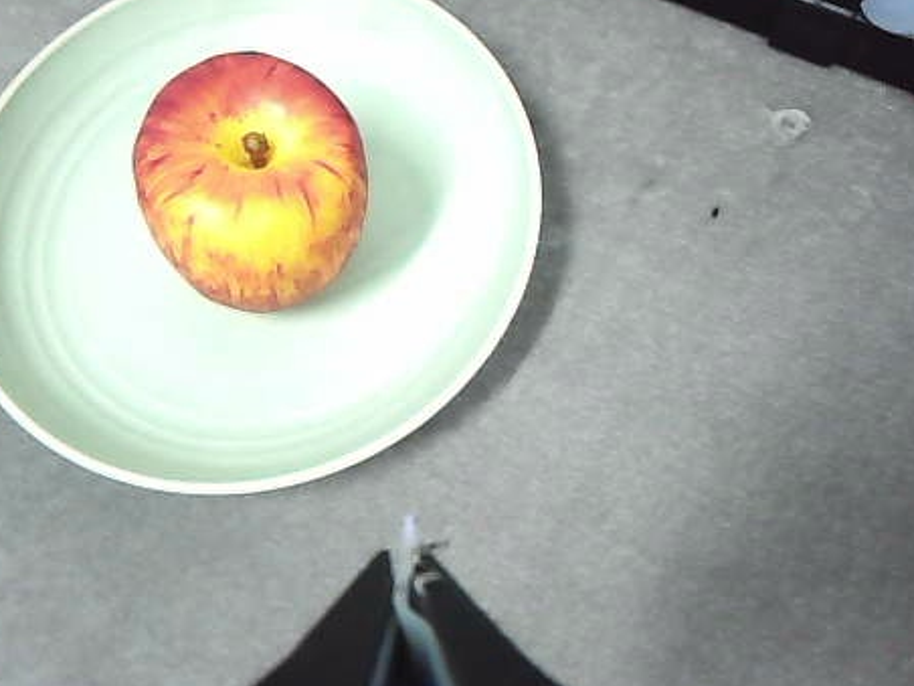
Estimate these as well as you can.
1. What distance separates the apple from the camera? Measure in centimeters.
26.0 cm.
2. Could a parallel gripper set to 3 cm close around the apple?
Nope.
